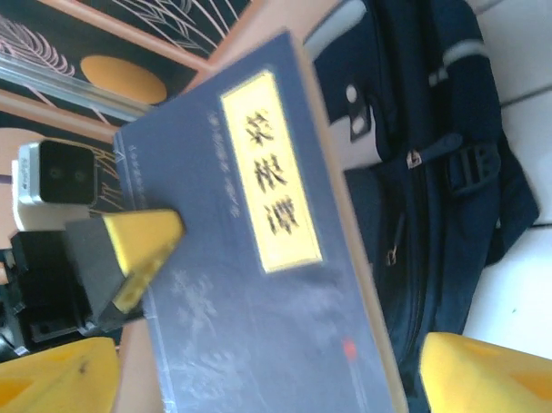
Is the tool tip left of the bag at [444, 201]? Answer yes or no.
Yes.

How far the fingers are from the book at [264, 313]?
Approx. 3.2in.

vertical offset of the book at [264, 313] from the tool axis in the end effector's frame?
Down: 1.8in.

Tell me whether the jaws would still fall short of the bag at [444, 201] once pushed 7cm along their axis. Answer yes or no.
Yes.

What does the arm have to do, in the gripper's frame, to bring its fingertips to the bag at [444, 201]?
Right: 5.2in, down: 1.2in, forward: 6.8in.

